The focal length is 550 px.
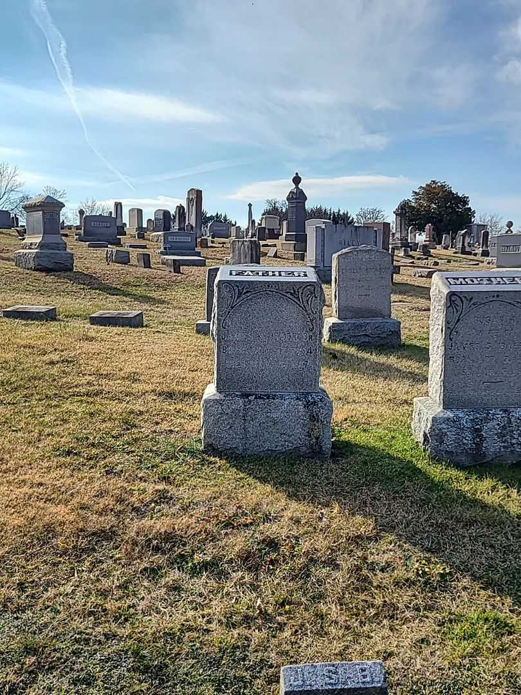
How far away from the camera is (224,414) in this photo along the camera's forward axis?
4.11m

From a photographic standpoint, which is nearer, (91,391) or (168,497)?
(168,497)

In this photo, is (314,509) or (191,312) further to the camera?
(191,312)

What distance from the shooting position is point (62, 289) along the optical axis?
40.5 ft

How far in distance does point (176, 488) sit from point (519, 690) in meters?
2.21

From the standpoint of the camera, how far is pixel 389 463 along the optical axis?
4.06 m

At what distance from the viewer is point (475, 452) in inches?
162

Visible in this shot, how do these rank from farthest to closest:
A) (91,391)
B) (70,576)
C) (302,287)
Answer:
(91,391) → (302,287) → (70,576)

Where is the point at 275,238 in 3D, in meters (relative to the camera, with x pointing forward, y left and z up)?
(30.62, -0.85, 6.10)

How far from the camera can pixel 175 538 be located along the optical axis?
10.1ft

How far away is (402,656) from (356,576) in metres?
0.53

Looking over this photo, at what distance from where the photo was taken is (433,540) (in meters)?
3.10

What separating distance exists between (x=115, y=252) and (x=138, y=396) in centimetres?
1225

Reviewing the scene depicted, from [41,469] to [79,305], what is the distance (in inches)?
291

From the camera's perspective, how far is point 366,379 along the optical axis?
21.6 feet

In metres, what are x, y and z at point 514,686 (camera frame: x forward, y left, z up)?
(2.15, -1.00, -1.33)

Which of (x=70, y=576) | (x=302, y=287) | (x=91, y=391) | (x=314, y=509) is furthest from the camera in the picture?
(x=91, y=391)

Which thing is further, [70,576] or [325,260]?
[325,260]

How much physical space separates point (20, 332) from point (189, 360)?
8.22 feet

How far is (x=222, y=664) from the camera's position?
2.22 meters

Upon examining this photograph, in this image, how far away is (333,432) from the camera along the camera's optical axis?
4691 mm

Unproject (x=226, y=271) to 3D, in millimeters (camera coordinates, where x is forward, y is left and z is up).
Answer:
(4383, 276, 605)

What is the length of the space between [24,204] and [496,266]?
54.9 feet
